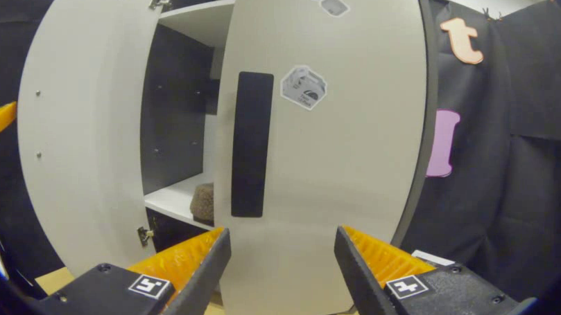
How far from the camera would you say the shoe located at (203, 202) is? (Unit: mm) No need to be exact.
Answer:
370mm
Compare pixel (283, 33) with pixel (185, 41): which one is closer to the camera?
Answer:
pixel (283, 33)
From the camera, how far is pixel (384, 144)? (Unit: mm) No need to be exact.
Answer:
261mm
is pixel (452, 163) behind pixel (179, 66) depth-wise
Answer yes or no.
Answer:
yes
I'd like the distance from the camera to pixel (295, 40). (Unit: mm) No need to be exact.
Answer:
244mm
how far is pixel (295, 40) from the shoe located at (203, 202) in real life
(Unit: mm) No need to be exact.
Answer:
327mm
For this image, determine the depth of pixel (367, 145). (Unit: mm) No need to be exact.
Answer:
265mm
